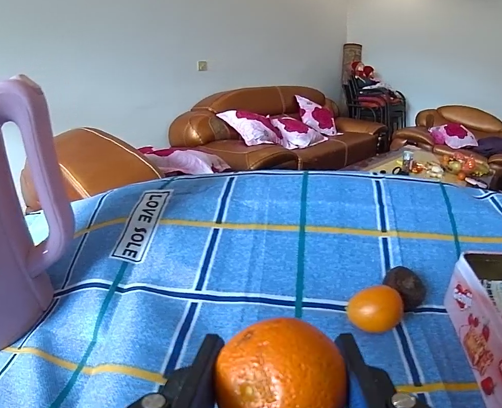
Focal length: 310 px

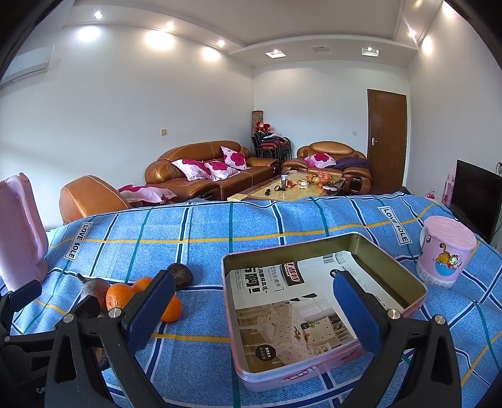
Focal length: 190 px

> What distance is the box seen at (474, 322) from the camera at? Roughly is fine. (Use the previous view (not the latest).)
16 cm.
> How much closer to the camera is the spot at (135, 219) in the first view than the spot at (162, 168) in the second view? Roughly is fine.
183 cm.
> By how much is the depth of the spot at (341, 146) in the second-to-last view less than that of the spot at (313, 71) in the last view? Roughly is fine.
66 cm.
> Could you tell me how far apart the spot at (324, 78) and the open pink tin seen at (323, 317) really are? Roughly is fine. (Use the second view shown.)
448 cm.
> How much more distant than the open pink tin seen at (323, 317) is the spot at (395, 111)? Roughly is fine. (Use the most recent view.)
250 cm.
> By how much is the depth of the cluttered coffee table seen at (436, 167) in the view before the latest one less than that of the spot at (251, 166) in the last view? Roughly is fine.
149 cm.
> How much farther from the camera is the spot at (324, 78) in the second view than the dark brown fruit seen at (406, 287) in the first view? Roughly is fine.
293 cm.
